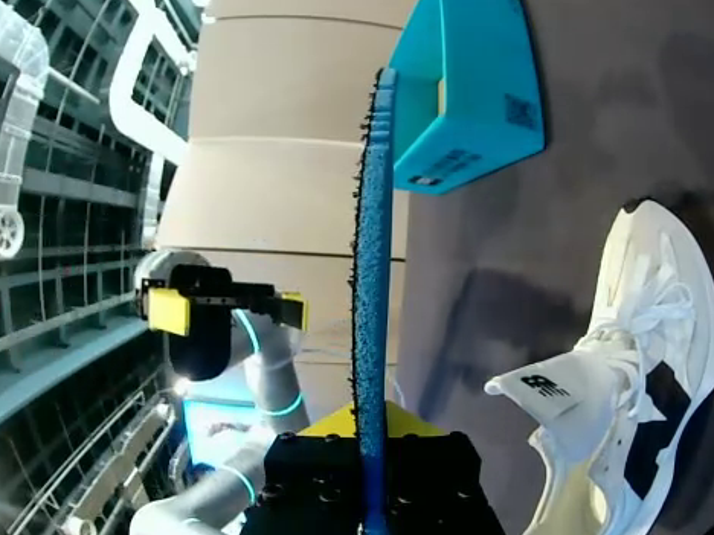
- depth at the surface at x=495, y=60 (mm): 313
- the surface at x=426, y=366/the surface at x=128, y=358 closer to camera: surface at x=426, y=366
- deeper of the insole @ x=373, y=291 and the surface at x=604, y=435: surface at x=604, y=435
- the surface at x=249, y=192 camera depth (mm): 1646
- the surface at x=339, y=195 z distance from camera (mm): 1708
